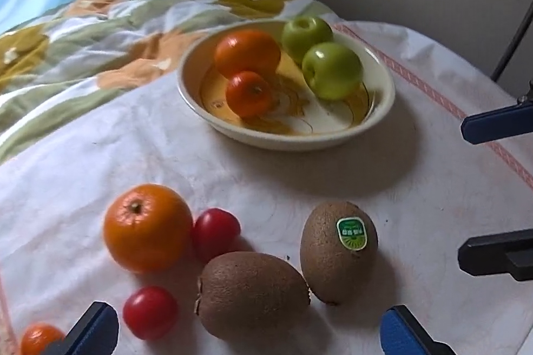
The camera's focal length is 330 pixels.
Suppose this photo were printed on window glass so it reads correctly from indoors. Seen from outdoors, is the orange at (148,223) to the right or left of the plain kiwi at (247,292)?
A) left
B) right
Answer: B
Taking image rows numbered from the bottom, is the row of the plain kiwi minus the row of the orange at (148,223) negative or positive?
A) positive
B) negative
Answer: B
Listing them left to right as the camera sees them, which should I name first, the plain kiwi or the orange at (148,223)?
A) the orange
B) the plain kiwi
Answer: A
